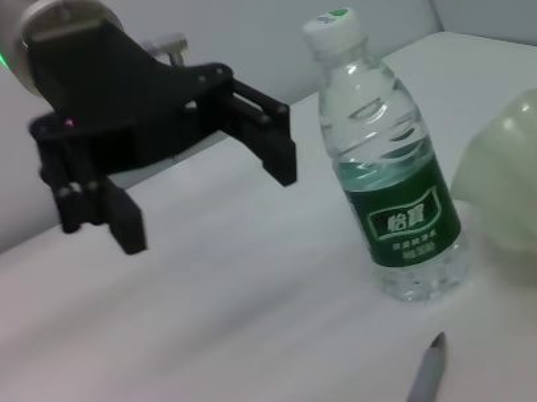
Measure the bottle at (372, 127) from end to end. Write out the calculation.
Physical size ~ 17.7 cm
Opposite edges: (329, 12), (435, 295)
Size in pixels = sqrt((435 - 329)**2 + (295 - 12)**2) = 302 px
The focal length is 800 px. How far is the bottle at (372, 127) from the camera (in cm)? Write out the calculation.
Distance = focal length * physical size / size in pixels = 800 * 17.7 / 302 = 46.9 cm
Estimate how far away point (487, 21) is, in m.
0.863
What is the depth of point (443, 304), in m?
0.465
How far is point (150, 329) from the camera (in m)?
0.559
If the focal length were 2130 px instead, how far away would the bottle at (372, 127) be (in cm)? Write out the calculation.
Distance = focal length * physical size / size in pixels = 2130 * 17.7 / 302 = 124.8 cm
